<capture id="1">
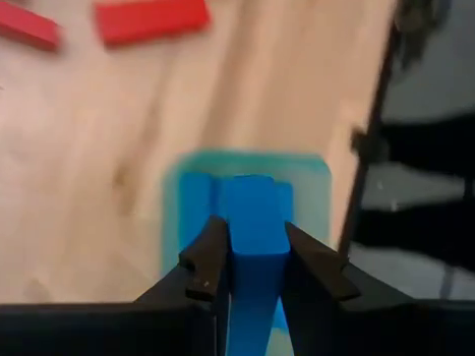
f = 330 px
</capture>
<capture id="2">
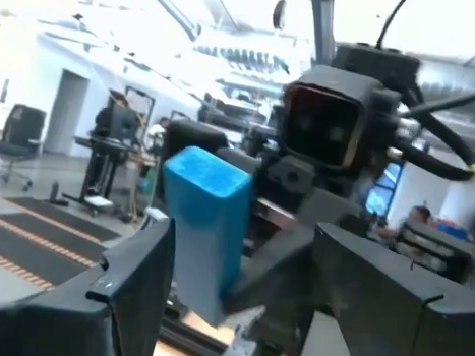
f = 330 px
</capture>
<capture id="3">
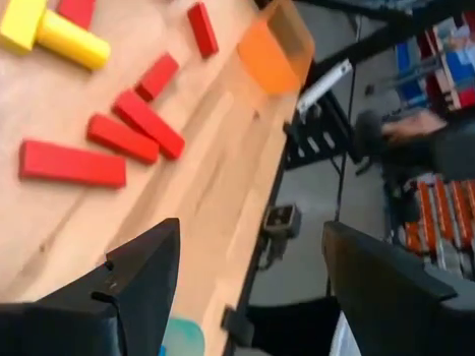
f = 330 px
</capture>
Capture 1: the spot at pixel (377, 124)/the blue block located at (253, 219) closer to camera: The blue block located at (253, 219)
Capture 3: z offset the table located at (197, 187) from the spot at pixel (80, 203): 0.125 m
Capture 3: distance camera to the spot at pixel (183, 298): 0.346 m
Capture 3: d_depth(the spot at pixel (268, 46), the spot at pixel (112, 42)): 0.213 m
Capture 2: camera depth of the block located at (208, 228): 0.101 m
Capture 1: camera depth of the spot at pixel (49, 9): 0.230 m
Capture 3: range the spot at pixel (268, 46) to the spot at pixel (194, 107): 0.215 m
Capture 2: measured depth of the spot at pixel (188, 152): 0.106 m
